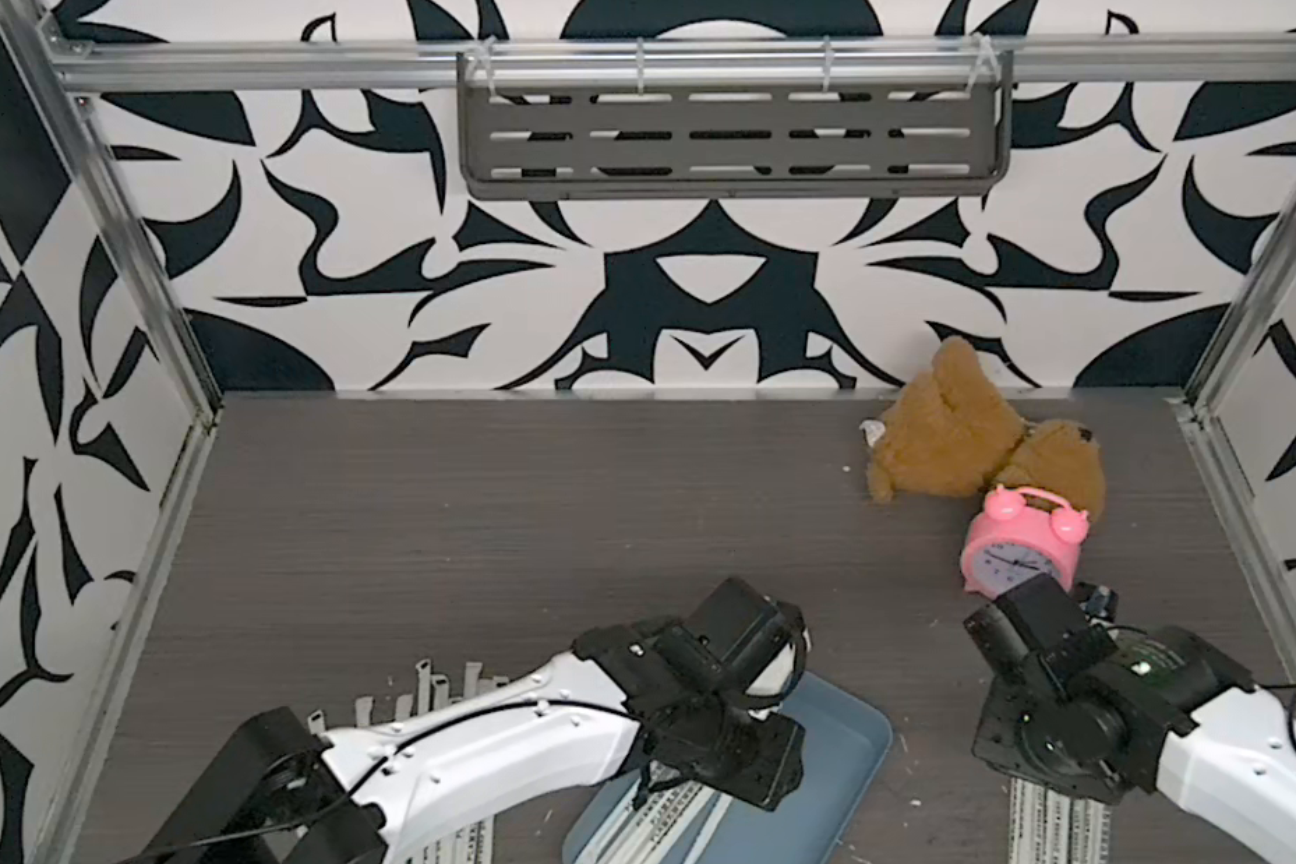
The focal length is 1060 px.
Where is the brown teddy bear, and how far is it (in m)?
(953, 433), 1.076 m
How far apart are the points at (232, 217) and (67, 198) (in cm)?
14.7
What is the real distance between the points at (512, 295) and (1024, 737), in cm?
72.8
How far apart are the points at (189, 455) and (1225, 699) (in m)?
1.11
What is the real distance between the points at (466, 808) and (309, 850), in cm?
9.6
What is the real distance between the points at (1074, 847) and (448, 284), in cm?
83.4
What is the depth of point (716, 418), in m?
1.24
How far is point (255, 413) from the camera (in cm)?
124.7
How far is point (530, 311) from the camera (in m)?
1.19
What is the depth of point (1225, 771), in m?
0.53
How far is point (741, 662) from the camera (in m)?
0.69
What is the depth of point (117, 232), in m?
1.06
